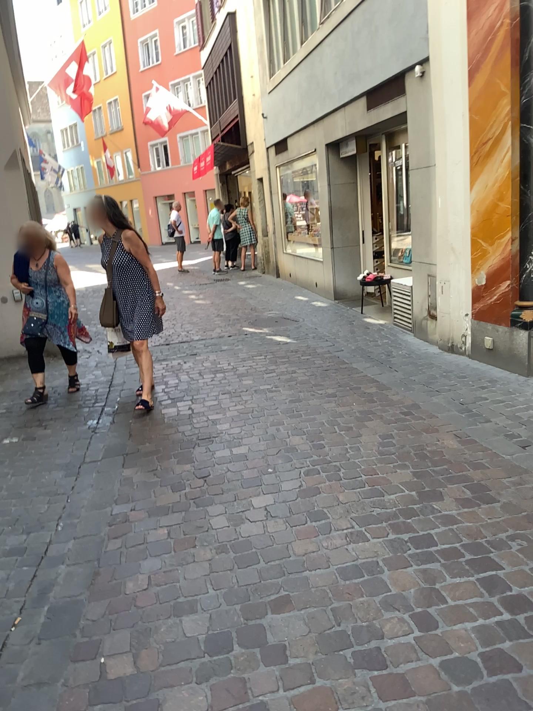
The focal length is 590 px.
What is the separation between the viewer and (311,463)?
10.9ft

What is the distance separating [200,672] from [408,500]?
1.33 m

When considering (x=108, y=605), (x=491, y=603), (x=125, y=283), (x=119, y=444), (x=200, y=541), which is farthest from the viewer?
(x=125, y=283)

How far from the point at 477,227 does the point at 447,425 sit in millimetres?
1759

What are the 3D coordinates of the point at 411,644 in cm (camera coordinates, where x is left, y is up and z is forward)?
(-46, -93, 189)

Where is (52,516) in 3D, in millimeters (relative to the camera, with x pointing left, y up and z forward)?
(1089, -827, 3000)

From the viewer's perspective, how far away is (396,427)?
375cm

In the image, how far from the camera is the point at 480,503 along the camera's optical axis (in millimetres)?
2723

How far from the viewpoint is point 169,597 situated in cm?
225

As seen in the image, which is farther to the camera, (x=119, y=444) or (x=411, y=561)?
(x=119, y=444)

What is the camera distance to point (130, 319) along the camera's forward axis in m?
4.61

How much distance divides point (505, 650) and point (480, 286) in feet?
11.2

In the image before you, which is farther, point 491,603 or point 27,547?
point 27,547

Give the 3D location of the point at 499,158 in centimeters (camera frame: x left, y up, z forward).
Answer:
(-171, 144, 436)

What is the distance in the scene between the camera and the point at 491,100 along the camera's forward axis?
438 centimetres

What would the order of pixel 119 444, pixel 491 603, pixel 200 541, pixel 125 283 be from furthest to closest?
pixel 125 283
pixel 119 444
pixel 200 541
pixel 491 603

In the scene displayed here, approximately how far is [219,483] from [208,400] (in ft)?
4.89

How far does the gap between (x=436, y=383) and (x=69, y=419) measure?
9.26 feet

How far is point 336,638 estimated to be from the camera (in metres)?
1.95

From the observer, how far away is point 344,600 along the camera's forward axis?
2.14m

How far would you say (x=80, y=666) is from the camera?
1960mm

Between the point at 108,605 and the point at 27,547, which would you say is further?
the point at 27,547

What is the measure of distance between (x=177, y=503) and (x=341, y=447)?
3.42ft
